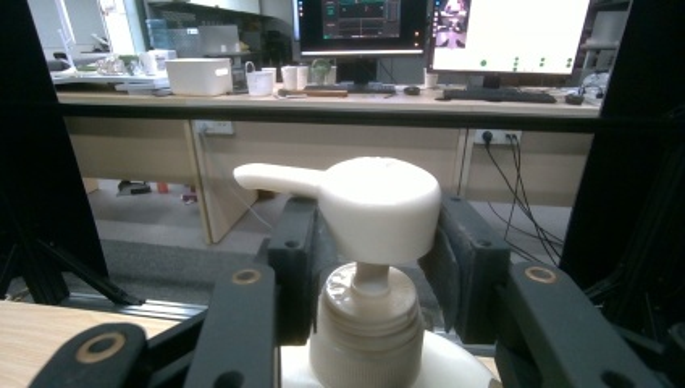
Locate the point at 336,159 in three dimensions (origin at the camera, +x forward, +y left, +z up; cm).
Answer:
(156.0, 2.2, 15.4)

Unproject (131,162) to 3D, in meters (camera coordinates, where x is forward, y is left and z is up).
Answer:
(1.723, 1.038, 0.155)

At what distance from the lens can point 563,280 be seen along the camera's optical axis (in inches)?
2.65

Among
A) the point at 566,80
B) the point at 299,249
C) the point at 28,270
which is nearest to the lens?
the point at 299,249

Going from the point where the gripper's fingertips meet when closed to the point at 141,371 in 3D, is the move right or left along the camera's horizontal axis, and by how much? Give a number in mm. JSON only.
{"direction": "left", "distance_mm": 40}

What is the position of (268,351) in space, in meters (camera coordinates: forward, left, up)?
(0.051, 0.011, -0.023)

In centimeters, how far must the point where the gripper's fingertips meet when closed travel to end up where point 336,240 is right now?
2.6

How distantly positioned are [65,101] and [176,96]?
1.500 ft

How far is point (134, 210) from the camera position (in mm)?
2185

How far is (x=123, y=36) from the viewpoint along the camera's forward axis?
15.848 feet

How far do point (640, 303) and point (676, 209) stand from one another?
31.5 centimetres

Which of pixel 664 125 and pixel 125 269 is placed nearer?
pixel 664 125

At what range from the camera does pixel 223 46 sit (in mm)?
4868

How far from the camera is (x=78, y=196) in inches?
48.01

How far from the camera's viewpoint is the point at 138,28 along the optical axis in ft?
15.758

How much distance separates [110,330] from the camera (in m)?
0.056

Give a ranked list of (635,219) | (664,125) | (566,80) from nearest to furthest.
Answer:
1. (664,125)
2. (635,219)
3. (566,80)

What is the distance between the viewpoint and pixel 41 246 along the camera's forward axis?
1.281m

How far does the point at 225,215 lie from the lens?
1860 mm

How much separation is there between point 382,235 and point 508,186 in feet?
5.132

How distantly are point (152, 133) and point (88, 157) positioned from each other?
42.0cm

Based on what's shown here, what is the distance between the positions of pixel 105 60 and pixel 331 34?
1132 millimetres

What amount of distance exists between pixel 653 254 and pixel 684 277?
4.43 inches

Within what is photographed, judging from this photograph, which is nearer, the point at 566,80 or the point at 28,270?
the point at 28,270

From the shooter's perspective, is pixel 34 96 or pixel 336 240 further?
pixel 34 96

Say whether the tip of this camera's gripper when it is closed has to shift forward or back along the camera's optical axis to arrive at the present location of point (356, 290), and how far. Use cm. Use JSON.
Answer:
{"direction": "back", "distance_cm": 1.8}

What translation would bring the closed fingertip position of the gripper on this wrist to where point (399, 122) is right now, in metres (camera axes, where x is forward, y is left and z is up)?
(0.842, -0.148, 0.202)
